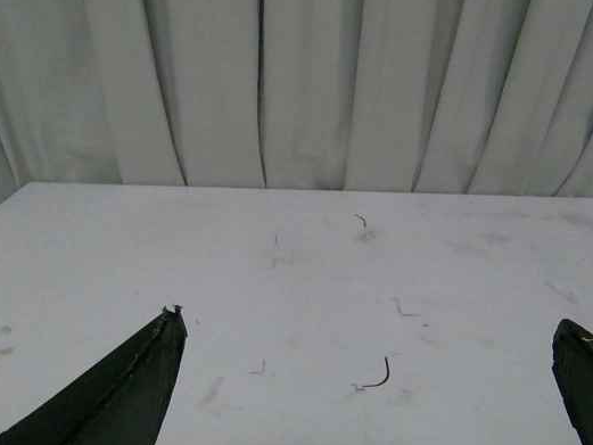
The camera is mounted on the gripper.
1. What's the z-distance of point (540, 231) from the camera?
60.8 cm
2. what depth is point (174, 254) at
55.8 cm
3. Which of point (480, 434) and point (273, 63) is at the front, depth-wise?
point (480, 434)
4. Along the viewing direction, how far away is point (443, 362)?
41.3 cm
5. Let me check the distance from point (540, 231) to point (187, 100).
51.4 cm
6. How far is point (187, 100) from me, looking through this camera?
61.4 cm
7. Depth reading at point (204, 116)?
62.7 cm
